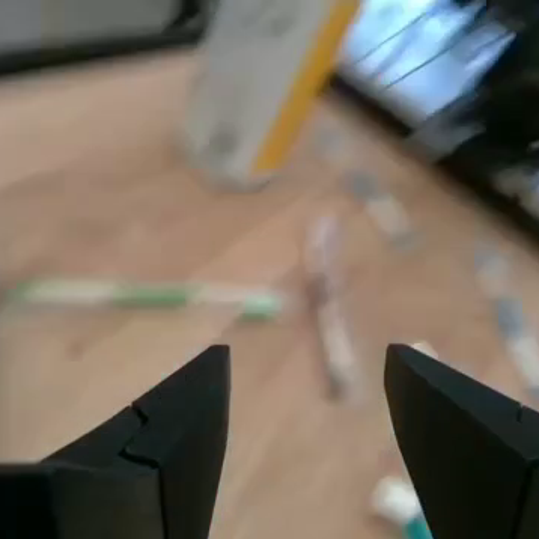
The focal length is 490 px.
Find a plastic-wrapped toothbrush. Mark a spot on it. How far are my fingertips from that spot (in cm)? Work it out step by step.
Where the fingertips would meet: pixel (306, 360), depth ≈ 11.0 cm
Plastic-wrapped toothbrush: pixel (62, 292), depth ≈ 31.2 cm
Forward = object depth − fingertip depth = 31.2 − 11.0 = 20.2 cm
Right of the fingertips ≈ -13.8 cm
Down from the fingertips ≈ -0.8 cm
Total distance = √(forward² + right² + down²) = √(20.2² + (-13.8)² + (-0.8)²) = 24.5 cm
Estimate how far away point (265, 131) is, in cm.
41.8
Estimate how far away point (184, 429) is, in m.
0.07
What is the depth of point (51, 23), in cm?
209.6
